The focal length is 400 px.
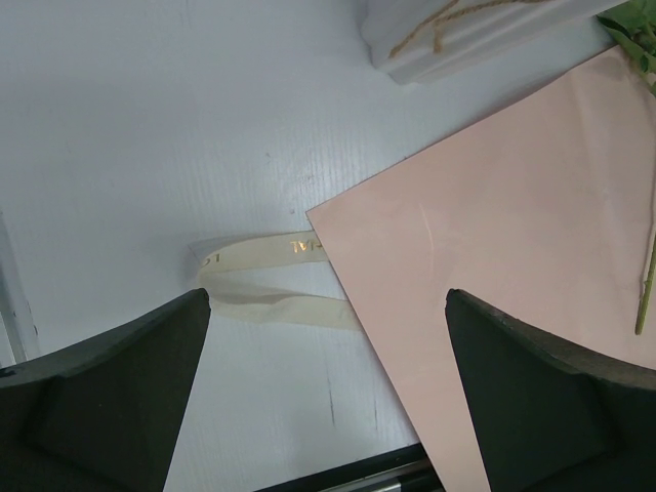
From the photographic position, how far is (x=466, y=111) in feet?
1.085

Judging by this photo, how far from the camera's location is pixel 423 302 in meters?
0.355

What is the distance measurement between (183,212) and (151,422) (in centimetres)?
20.8

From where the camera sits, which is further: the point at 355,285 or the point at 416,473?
the point at 416,473

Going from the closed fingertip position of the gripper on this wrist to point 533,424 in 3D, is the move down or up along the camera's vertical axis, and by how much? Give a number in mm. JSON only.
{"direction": "down", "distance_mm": 20}

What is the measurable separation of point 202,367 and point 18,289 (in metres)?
0.137

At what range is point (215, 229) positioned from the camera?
297mm

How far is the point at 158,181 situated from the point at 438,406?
0.315 m

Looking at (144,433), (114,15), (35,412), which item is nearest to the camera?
(35,412)

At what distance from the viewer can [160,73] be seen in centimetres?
26.7

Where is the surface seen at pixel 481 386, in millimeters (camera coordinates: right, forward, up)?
(44, 115, -39)

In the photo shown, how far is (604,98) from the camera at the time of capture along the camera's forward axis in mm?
362

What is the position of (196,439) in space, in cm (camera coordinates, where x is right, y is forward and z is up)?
(-10.9, 32.6, -15.3)

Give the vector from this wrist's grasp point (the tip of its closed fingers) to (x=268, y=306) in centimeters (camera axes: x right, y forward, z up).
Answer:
(-4.6, 16.4, -2.5)

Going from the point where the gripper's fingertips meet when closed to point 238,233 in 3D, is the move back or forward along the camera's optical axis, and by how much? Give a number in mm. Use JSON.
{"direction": "forward", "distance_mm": 152}

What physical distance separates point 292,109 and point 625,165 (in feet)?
1.079

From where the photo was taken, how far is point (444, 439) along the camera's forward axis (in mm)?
393

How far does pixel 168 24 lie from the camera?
262 millimetres

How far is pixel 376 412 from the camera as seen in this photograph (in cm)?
36.9

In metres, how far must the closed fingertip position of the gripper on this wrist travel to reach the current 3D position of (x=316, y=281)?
0.177

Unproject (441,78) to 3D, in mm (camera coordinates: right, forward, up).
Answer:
(89, 320, 139)

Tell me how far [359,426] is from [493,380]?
290mm

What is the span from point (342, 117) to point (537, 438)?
265 mm

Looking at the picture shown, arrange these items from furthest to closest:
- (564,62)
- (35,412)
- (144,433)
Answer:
(564,62) > (144,433) > (35,412)

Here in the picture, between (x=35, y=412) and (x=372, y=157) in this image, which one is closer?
(x=35, y=412)

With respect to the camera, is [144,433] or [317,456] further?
[317,456]

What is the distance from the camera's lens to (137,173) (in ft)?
0.904
